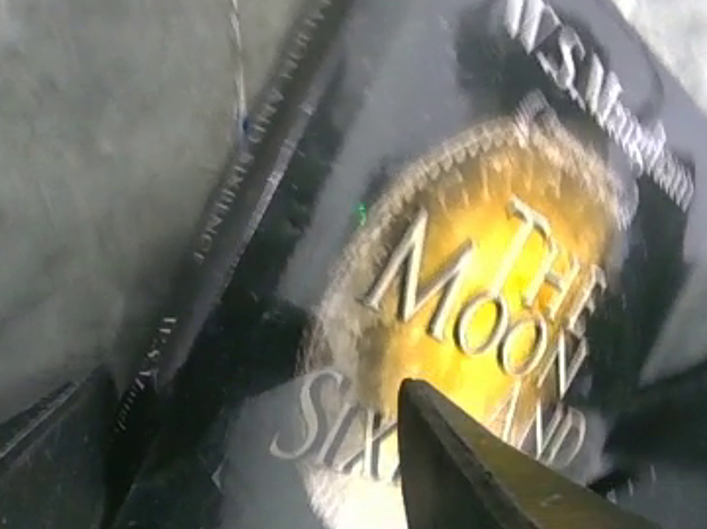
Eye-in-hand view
does the tool need to go right to center on the black book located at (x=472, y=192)
a. Yes
b. No
Answer: a.
What distance separates the black book from the camera?
a. 29 cm
b. 16 cm
c. 49 cm
Answer: b.
